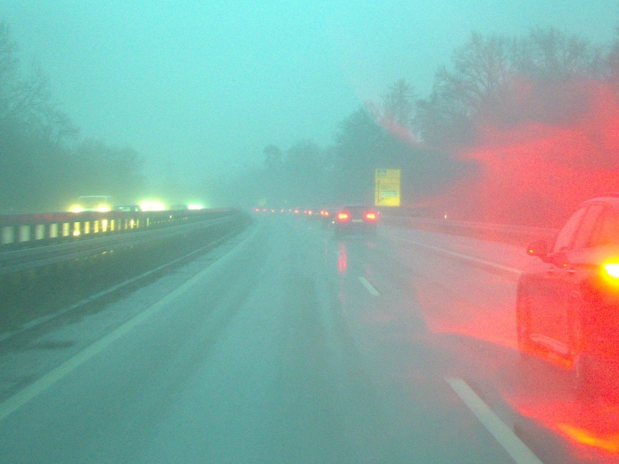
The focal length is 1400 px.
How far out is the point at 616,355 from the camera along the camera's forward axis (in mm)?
9007

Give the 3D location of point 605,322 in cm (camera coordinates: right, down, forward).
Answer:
(194, 59, 915)

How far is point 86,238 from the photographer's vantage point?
1069 inches

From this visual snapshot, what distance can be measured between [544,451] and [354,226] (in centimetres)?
5442

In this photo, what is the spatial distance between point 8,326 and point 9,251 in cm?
477

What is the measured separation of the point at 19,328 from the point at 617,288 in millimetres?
8806

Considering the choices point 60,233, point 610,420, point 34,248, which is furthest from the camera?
point 60,233

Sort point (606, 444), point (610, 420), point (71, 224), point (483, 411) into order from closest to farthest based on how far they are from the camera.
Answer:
point (606, 444)
point (610, 420)
point (483, 411)
point (71, 224)

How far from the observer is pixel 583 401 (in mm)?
10946

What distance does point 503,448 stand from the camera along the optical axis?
9032 mm

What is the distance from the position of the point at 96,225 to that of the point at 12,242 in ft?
25.8

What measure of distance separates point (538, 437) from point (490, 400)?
6.73 ft

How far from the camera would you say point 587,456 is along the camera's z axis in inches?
334

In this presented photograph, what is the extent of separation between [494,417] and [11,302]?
10240mm

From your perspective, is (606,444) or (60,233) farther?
(60,233)

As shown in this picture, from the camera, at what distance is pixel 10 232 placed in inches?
803

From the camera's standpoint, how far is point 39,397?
1107cm

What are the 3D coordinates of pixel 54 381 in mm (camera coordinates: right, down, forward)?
(-2176, 1262, 11940)

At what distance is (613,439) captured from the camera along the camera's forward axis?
9.01m

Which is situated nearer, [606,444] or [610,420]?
[606,444]

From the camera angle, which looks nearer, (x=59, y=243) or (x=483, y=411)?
(x=483, y=411)

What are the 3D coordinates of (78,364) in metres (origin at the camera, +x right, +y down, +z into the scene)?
(-2.18, 1.24, 13.22)

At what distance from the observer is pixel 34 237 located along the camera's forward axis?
2191 centimetres
